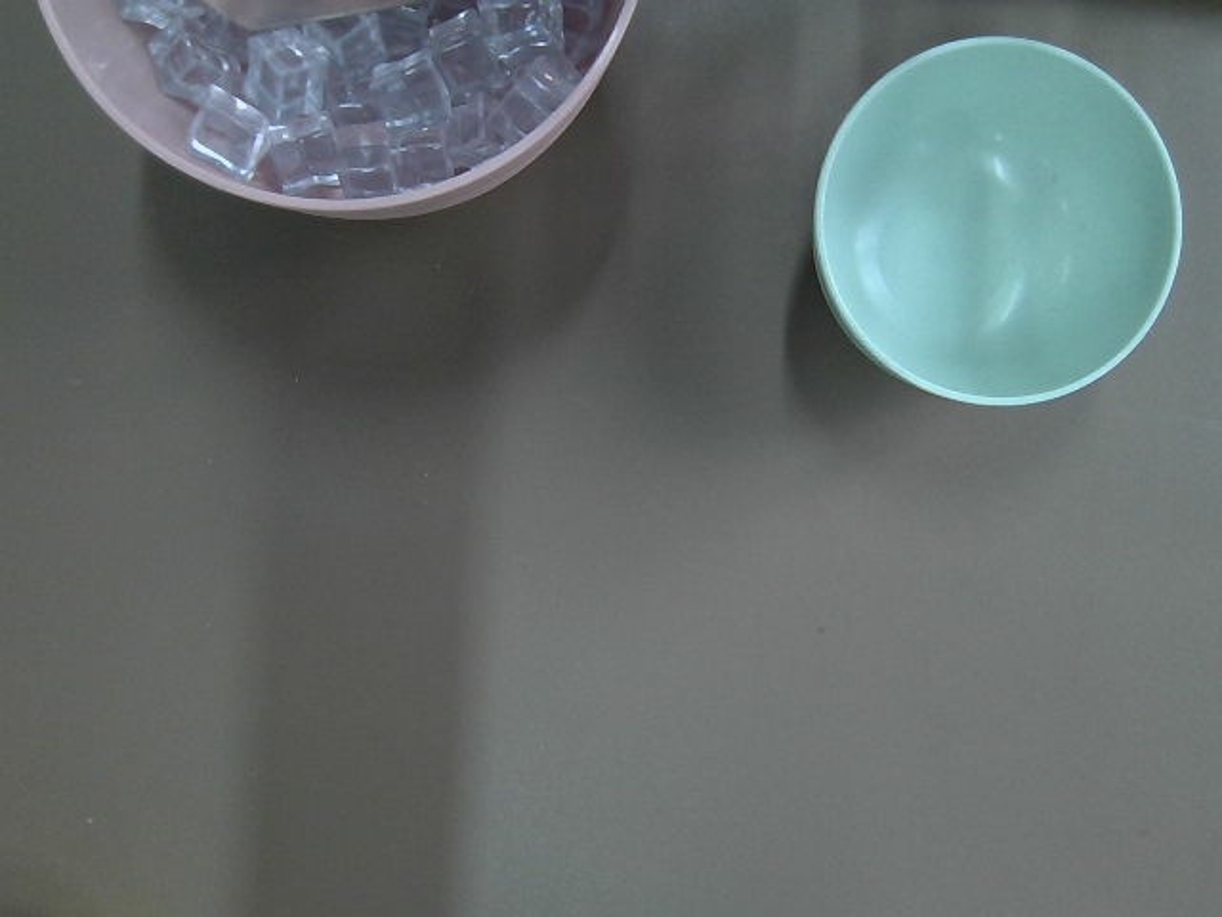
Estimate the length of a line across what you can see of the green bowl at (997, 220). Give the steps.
Physical size ≈ 13.8 cm
Edges: (812, 221), (1180, 221)
Size in the image = 1180 − 812 = 368 px
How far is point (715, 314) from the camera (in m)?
0.374
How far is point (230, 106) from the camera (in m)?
0.313
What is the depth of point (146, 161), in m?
0.368
